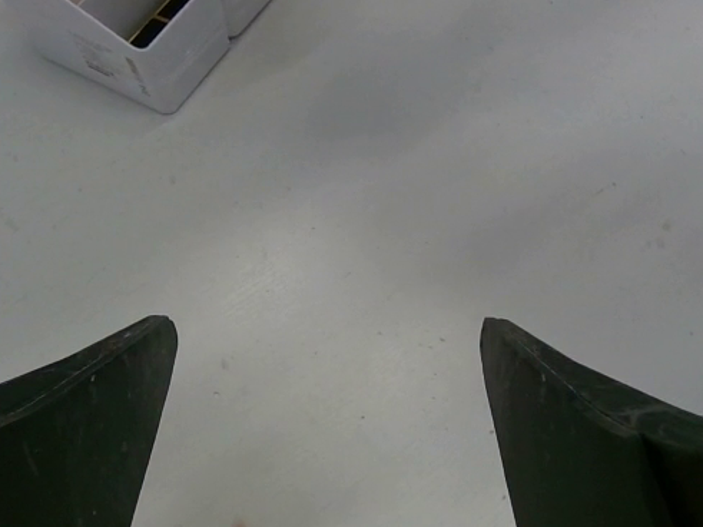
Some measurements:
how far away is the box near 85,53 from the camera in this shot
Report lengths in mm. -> 423 mm
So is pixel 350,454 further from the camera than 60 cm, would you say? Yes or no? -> no
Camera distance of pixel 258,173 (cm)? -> 42.9 cm
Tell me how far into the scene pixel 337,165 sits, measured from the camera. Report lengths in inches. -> 17.0 in
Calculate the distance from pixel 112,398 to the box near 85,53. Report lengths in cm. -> 39.4 cm
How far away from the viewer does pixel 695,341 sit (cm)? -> 37.6 cm
